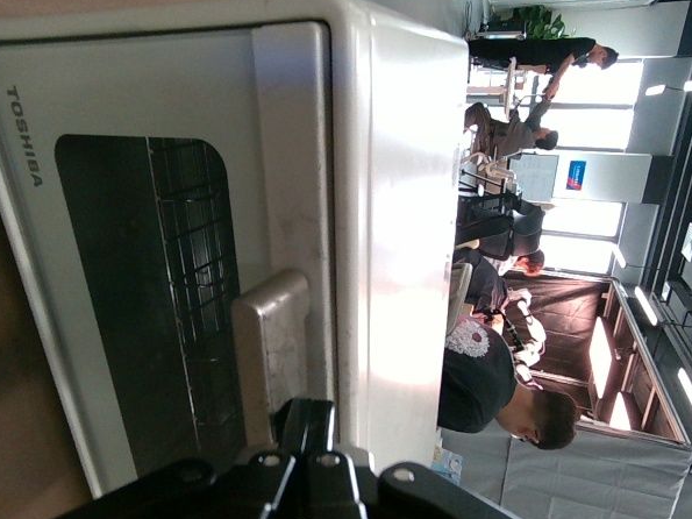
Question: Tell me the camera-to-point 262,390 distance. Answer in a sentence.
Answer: From where the picture was taken, point 262,390 is about 140 mm away.

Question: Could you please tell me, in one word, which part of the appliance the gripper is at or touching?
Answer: Handle

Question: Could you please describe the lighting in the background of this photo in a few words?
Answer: Bright windows and ceiling lights

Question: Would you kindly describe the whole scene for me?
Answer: The photo appears turned on its side, with a light-coloured toaster oven close to the camera and a black gripper at its handle. Behind it is a bright indoor workspace with several people, chairs and windows. A dark-lined, lit enclosure and a grey curtain or panel can also be seen.

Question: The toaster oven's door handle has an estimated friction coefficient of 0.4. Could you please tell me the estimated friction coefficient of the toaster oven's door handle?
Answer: The estimated friction coefficient of the door handle is 0.4.

